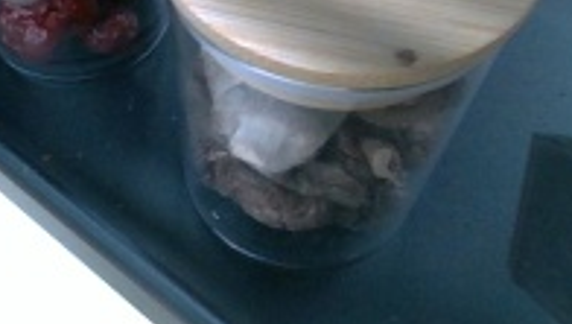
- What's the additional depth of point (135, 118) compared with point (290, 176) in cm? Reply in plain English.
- The difference in camera distance, point (135, 118) minus point (290, 176), is 5.7 centimeters.
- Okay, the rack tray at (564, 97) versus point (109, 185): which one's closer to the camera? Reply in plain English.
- Of the rack tray at (564, 97) and point (109, 185), the lower depth value goes to point (109, 185).
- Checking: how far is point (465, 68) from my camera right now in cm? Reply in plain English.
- The distance between the camera and point (465, 68) comes out to 10.0 centimeters.
